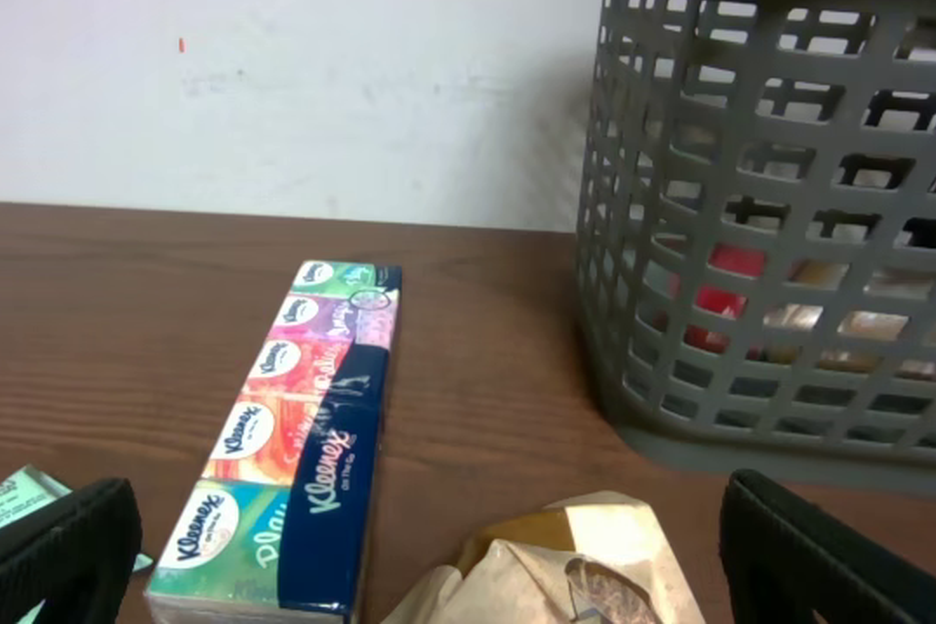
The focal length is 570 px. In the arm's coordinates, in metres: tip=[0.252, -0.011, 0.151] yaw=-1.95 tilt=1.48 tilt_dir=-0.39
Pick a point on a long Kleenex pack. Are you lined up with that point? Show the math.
Long Kleenex pack: pixel (260, 564)
Going straight down, the gripper lands: below the picture
Offset right in the picture ≈ -0.047 m
Offset up in the picture ≈ 0.065 m
Picture right, in the arm's axes = (cos(yaw), sin(yaw)) = (cos(-1.95), sin(-1.95)) = (-0.370, -0.929)
Picture up, in the arm's axes = (-sin(yaw), cos(yaw)) = (0.929, -0.370)
Move = offset right × picture right + offset up × picture up = -0.047 × (-0.370, -0.929) + 0.065 × (0.929, -0.370) = (0.078, 0.020) m
Goal = tip + move = (0.252, -0.011) + (0.078, 0.020) = (0.330, 0.009) m
Distance to move = √(0.078² + 0.020²) = 0.081 m
Lined up (within 0.02 m)? 0.081 ≥ 0.02, so no
